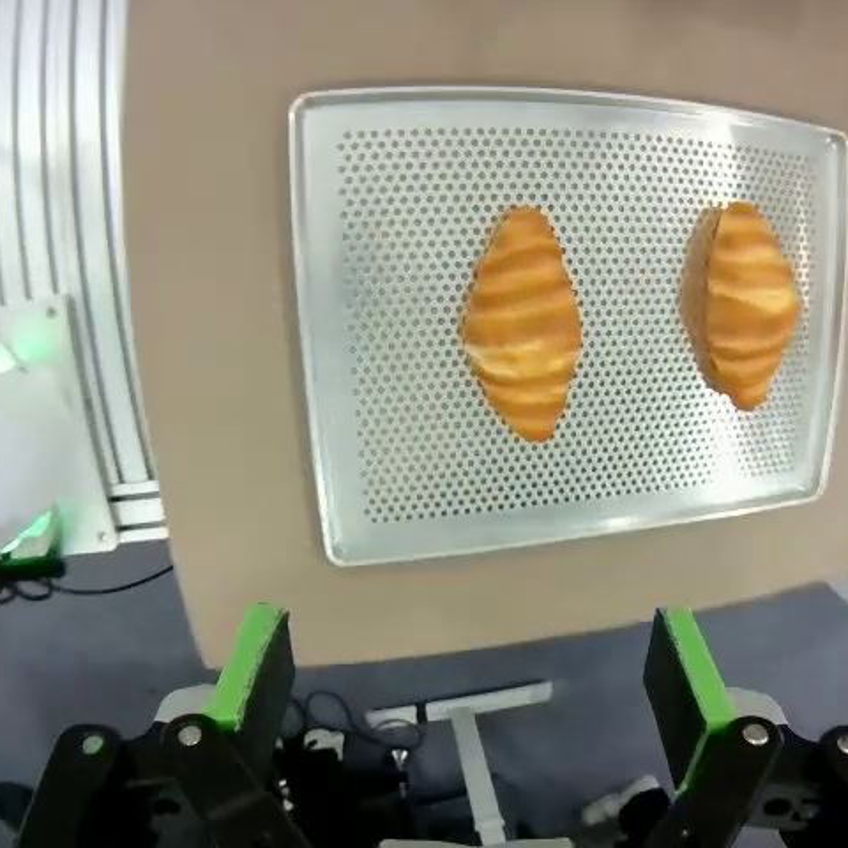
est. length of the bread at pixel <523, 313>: 119 millimeters
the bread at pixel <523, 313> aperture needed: 71 millimeters
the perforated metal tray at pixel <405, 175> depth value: 369 millimeters
